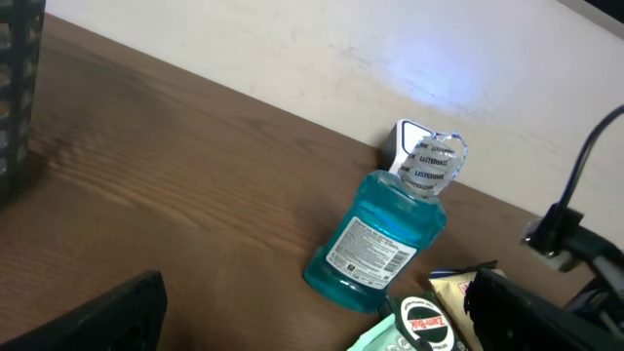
How much do the fingers need to go left or right to get in line with the mouthwash bottle seen at column 393, row 223 in cm? Return JSON. Use signs: + is left. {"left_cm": -6.1}
What's the approach distance from the fingertips to the mouthwash bottle seen at column 393, row 223 in cm? Return JSON. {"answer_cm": 13.2}
